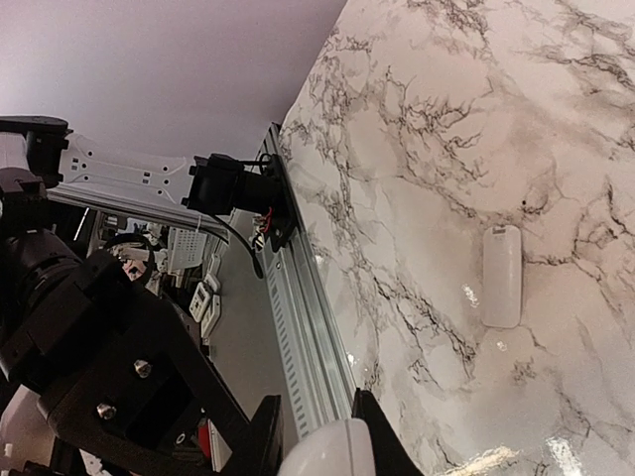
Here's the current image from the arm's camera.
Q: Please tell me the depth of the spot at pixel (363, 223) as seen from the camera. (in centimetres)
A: 33.1 centimetres.
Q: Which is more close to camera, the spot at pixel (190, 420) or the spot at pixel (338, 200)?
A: The spot at pixel (190, 420).
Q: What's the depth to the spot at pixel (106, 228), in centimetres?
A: 93.5 centimetres.
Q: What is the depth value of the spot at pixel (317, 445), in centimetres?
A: 6.9 centimetres.
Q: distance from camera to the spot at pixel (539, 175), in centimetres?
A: 17.3 centimetres.
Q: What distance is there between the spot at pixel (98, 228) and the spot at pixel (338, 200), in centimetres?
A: 85.0 centimetres.
